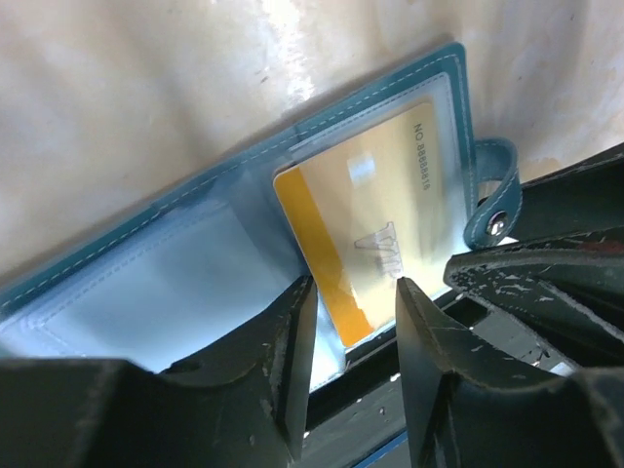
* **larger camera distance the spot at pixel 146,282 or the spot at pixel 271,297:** the spot at pixel 271,297
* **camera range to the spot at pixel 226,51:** 10 cm
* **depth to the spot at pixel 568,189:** 14 cm
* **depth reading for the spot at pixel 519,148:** 17 cm
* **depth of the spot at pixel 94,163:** 11 cm
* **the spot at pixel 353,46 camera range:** 12 cm
